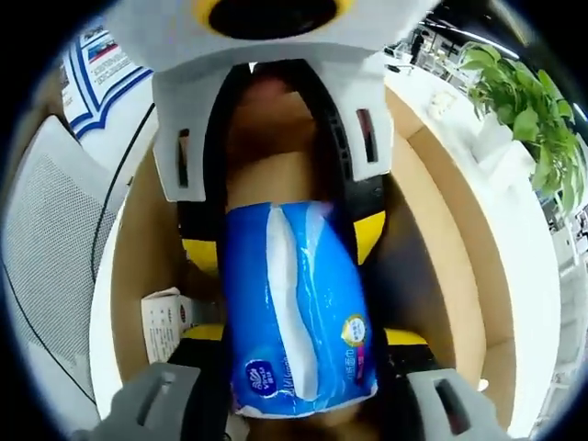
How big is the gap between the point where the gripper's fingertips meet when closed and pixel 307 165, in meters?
0.153

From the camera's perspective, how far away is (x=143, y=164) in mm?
103

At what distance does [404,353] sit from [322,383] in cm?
3.9

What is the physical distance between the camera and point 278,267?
0.302 feet

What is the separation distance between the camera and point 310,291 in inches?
3.50

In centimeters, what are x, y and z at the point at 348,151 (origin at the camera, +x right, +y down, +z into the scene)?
(2.0, -3.8, 7.9)

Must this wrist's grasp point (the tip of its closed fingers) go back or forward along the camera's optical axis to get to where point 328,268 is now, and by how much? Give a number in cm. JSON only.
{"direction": "back", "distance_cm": 3.1}

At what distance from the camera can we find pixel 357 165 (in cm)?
8.2

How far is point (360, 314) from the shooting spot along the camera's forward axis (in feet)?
0.299

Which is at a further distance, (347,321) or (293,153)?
(293,153)

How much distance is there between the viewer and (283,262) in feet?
0.307

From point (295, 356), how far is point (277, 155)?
20.0cm

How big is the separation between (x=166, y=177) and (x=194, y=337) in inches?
3.03

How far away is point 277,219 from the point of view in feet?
0.342

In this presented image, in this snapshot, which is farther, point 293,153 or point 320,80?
point 293,153

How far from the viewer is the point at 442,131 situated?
0.302 meters

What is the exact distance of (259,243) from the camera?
0.323 feet

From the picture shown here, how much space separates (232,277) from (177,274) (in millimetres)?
88

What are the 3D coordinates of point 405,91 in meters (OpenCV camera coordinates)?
(0.297, -0.423, 0.385)

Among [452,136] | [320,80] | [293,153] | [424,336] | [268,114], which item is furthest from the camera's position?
[452,136]

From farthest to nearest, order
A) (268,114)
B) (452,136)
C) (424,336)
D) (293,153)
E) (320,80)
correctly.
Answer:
(452,136), (293,153), (268,114), (424,336), (320,80)

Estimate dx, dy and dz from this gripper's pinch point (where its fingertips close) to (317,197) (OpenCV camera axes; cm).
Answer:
(0.3, -9.3, 5.8)

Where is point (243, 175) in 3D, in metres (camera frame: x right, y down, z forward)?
(-0.064, -0.065, 0.193)

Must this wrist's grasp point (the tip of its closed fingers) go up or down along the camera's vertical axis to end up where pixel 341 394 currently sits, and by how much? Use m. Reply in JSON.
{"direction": "down", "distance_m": 0.021}

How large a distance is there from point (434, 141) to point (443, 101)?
0.884 feet

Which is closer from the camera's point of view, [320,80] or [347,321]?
[320,80]
